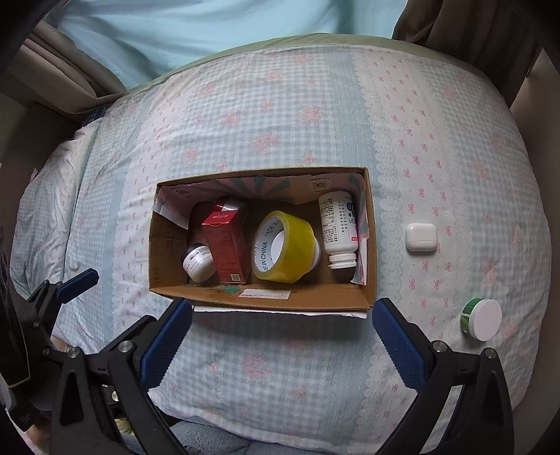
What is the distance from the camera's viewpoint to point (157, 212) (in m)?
0.301

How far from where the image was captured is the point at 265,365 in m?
0.317

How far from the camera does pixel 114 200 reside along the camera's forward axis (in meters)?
0.464

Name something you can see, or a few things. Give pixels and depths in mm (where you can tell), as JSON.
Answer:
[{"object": "white earbud case", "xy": [421, 237], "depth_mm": 280}, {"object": "green-and-white tape roll", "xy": [481, 319]}, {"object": "yellow tape roll", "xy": [283, 246]}, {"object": "bedspread", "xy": [280, 122], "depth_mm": 373}, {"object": "white cream jar", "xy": [197, 263], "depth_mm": 313}, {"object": "pale blue wall", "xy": [196, 27]}]

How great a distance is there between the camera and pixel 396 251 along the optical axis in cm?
30.3

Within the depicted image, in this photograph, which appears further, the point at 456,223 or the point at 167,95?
the point at 167,95

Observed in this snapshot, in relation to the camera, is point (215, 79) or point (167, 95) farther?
point (167, 95)

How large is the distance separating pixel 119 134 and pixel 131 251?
448 millimetres

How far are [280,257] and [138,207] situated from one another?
0.396m

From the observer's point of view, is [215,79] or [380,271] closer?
[380,271]

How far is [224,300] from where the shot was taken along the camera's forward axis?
0.255 m

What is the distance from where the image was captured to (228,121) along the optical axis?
0.402 meters

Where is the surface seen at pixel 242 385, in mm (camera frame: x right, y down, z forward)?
(-67, 262, 316)

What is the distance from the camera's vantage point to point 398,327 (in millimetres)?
82

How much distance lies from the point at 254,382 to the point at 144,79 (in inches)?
52.51

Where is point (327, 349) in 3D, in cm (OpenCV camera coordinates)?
(7.4, 17.3, 30.3)

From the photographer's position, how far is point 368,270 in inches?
9.02

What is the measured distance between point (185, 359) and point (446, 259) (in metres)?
0.513
